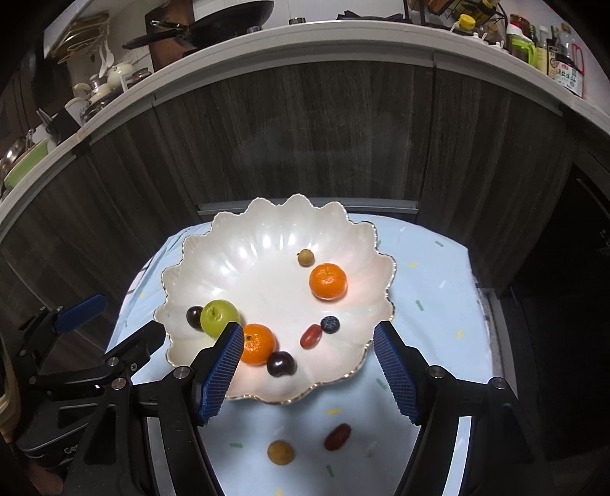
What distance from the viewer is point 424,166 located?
42.3 centimetres

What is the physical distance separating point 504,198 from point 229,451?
28.04 inches

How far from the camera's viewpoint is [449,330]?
242 mm

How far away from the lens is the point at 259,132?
424 millimetres

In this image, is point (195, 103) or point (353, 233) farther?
point (195, 103)

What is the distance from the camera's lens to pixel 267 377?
230 millimetres

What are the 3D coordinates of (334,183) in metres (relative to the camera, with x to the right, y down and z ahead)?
(0.058, -0.175, 0.499)

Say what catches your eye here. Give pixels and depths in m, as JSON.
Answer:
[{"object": "green apple", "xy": [219, 318], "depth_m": 0.246}, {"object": "small tan fruit", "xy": [306, 256], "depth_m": 0.323}, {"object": "red grape", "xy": [337, 436], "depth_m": 0.181}, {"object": "blueberry", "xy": [330, 324], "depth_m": 0.258}, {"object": "white scalloped bowl", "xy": [248, 275], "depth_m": 0.339}]

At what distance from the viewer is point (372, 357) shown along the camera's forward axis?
0.243 m

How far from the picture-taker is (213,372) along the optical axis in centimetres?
7.6

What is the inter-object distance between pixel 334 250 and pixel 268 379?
0.189m

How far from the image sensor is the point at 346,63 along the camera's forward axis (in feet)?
0.964

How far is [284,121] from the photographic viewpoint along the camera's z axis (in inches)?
15.80

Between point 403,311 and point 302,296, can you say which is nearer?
point 403,311

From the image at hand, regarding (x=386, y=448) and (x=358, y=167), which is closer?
(x=386, y=448)

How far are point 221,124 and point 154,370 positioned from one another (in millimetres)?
471

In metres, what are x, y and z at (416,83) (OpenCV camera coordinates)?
(0.192, -0.317, 0.295)

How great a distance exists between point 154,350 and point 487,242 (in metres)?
0.739
